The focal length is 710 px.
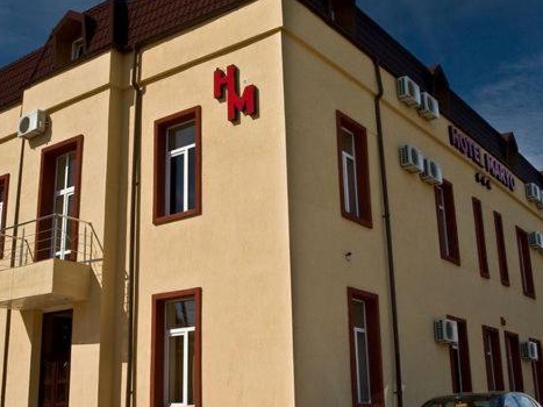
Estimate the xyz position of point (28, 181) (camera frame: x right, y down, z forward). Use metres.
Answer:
(-5.22, -0.46, 15.09)

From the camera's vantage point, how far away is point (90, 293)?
12912 millimetres

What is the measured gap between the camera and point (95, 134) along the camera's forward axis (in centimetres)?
1388

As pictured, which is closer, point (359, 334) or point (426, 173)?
point (359, 334)

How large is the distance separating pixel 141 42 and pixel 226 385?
6.91 meters

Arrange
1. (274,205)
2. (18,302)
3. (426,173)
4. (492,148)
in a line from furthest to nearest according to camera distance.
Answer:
(492,148)
(426,173)
(18,302)
(274,205)

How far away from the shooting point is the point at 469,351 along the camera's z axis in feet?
54.2

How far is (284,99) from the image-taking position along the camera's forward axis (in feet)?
38.4

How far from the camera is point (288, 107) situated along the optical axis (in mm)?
11808

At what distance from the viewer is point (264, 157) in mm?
11676

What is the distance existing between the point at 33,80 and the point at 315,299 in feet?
27.6

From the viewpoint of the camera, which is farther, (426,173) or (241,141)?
(426,173)

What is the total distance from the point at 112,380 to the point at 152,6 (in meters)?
7.34

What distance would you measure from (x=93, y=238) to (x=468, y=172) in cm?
1036

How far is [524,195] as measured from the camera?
23276 mm

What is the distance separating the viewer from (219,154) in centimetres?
1232

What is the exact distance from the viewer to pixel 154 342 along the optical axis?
1204 centimetres

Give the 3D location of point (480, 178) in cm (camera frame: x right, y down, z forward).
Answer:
(575, -69, 1973)

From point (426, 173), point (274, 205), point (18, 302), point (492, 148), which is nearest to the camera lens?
point (274, 205)

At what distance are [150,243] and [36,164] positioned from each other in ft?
12.9

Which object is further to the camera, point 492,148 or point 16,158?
point 492,148

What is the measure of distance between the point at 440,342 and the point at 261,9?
7.69 metres

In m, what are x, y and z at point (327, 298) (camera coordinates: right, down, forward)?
(0.91, 1.54, 11.59)
